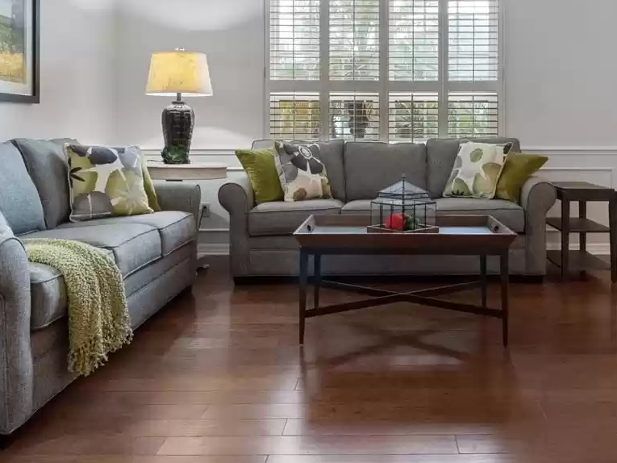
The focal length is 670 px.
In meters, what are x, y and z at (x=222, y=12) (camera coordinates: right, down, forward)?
(-0.66, -1.71, 5.11)

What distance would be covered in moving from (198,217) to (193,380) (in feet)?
5.45

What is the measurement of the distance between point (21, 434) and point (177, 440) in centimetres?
50

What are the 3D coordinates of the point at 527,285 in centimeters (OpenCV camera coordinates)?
(138, 33, 414)

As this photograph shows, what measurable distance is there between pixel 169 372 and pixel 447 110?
10.2 feet

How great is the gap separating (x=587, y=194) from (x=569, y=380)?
190cm

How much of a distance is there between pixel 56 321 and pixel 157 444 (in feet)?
1.93

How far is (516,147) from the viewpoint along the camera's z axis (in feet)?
15.2

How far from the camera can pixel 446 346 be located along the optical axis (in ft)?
9.74

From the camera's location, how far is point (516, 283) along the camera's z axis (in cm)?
419

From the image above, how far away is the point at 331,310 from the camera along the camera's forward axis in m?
3.13

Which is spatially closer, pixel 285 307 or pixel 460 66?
pixel 285 307

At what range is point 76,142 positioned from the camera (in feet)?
13.4

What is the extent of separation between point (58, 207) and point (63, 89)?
4.01 feet

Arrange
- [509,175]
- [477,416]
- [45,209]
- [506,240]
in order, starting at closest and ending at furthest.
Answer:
[477,416] < [506,240] < [45,209] < [509,175]

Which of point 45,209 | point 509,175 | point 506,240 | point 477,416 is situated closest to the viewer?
point 477,416

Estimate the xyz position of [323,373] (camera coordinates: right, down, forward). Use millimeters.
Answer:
(69, 539, 2719)

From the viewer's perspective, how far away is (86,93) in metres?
4.84

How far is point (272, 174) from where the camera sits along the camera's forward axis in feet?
14.9

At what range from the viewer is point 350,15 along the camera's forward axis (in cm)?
498

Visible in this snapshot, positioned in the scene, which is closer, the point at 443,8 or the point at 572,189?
the point at 572,189

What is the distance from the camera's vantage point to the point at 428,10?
194 inches

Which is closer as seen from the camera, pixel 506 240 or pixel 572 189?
pixel 506 240
